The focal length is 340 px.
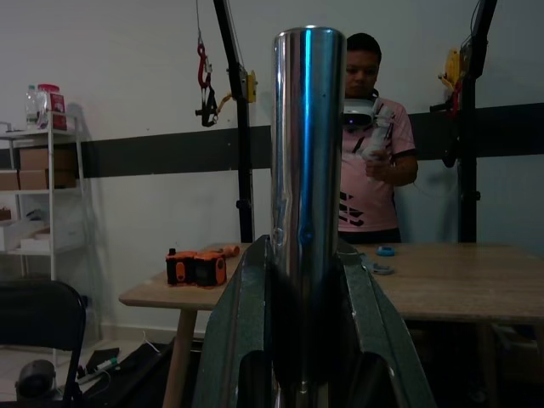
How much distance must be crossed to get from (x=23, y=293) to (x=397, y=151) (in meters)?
1.215

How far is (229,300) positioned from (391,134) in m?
1.218

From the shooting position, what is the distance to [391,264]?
92.8cm

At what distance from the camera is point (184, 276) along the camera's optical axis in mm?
849

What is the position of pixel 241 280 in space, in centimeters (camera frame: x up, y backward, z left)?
(-1.8, -7.7, 0.6)

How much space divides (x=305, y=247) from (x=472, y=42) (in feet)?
4.361

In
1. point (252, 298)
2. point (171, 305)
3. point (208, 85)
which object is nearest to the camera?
point (252, 298)

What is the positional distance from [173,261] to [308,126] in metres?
0.833

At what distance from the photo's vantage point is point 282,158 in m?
0.078

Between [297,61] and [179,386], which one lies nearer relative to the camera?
[297,61]

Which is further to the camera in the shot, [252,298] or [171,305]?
[171,305]

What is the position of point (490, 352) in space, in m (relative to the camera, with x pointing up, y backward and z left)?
(-0.490, -1.088, -0.726)

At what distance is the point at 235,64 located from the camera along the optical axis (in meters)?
1.243

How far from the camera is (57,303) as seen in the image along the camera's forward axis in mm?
881

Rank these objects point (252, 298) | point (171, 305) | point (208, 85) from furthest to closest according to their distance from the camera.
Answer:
point (208, 85) > point (171, 305) > point (252, 298)

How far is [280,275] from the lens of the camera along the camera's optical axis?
8.1cm

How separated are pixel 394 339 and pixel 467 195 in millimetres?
1380

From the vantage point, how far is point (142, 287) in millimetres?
845

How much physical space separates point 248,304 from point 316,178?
0.031 meters

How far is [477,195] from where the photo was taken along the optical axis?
4.020ft

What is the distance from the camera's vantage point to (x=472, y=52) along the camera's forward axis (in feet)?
3.654

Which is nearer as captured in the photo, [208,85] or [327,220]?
[327,220]

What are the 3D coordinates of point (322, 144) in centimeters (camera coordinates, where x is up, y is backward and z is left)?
(1.3, -7.6, -1.2)
